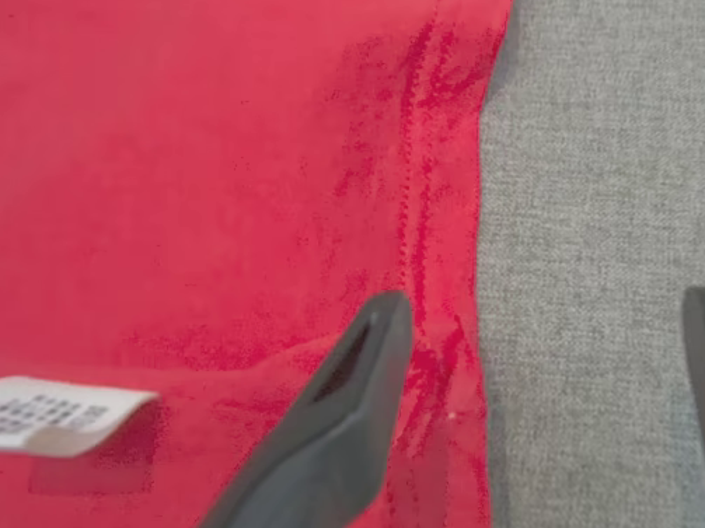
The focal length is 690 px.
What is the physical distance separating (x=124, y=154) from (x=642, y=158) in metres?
0.121

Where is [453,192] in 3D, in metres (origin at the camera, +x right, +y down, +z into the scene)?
(0.023, -0.017, 0.159)

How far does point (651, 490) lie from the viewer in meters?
0.127

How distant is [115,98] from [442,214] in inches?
3.37

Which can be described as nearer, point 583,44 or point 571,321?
point 571,321

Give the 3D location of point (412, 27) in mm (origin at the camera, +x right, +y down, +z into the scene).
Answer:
(14, -57, 166)

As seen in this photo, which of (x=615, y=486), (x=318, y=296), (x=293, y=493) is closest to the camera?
(x=293, y=493)

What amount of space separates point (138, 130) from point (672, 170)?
126 millimetres

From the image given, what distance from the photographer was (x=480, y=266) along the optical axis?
0.505 feet

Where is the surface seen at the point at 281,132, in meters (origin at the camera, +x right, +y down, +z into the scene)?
(-0.016, -0.030, 0.166)

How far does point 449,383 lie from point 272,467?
0.070 metres

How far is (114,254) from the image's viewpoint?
0.167m

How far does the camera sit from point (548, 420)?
0.137 m

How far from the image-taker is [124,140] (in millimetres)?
177

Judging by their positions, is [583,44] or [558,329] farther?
[583,44]

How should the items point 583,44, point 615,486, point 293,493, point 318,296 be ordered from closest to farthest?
point 293,493, point 615,486, point 318,296, point 583,44

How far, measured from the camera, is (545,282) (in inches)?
5.84

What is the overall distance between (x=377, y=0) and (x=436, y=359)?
3.61 inches

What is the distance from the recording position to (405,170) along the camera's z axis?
16.1cm

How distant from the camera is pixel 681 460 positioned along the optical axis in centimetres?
12.7

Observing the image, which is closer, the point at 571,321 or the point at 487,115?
the point at 571,321

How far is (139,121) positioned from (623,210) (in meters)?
0.116

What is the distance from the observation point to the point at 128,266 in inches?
6.49
